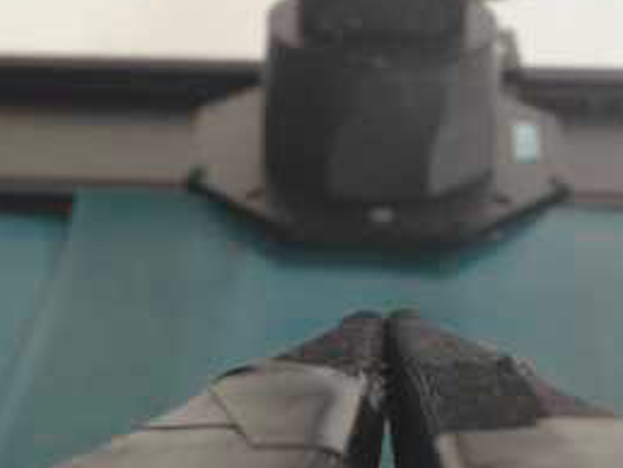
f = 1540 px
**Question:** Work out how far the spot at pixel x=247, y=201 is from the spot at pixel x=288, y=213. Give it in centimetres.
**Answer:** 2.4 cm

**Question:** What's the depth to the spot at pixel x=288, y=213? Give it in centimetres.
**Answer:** 78.6 cm

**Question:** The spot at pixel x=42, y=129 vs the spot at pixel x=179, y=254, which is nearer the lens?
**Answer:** the spot at pixel x=179, y=254

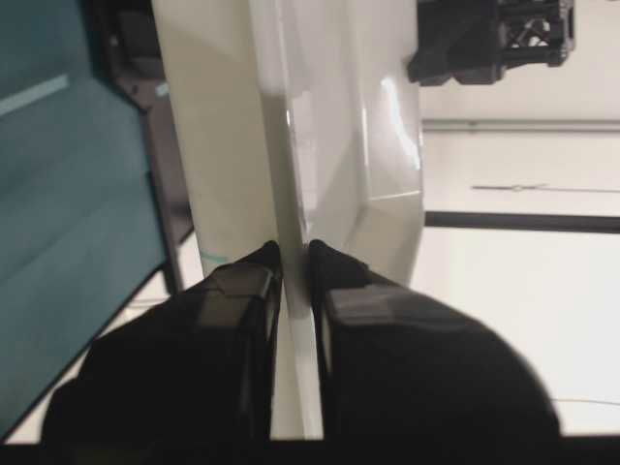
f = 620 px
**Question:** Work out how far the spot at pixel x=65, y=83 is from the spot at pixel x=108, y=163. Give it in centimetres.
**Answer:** 11.2 cm

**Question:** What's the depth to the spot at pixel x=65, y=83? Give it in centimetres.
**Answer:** 64.5 cm

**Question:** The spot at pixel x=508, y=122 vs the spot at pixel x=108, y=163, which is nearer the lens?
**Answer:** the spot at pixel x=108, y=163

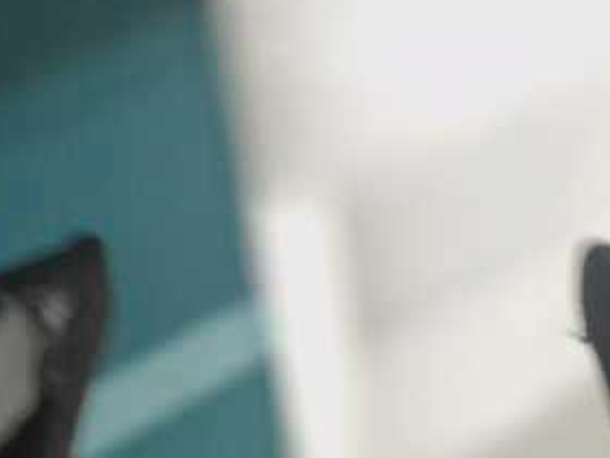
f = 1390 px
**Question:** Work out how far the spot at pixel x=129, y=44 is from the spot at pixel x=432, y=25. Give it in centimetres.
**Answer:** 6.0 cm

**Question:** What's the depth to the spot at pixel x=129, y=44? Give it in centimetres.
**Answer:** 21.2 cm

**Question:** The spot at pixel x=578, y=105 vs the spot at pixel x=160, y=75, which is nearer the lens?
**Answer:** the spot at pixel x=160, y=75

